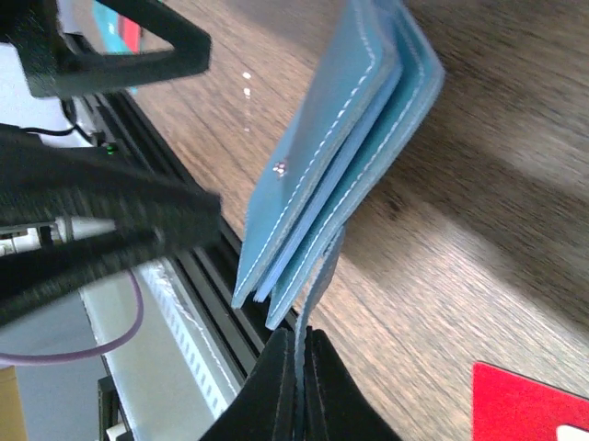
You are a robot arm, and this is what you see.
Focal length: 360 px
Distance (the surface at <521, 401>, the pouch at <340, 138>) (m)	0.10
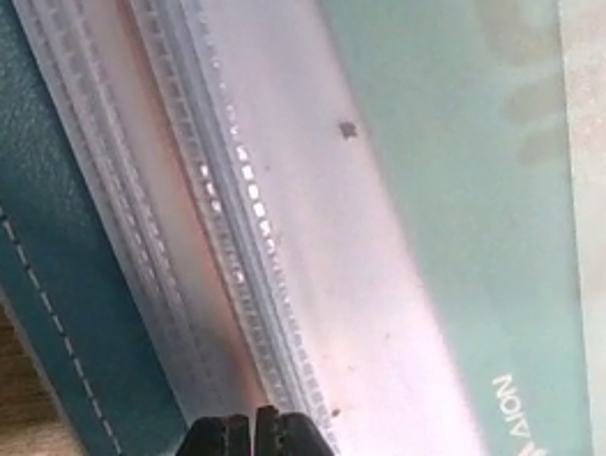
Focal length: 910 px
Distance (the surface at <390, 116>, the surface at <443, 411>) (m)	0.04
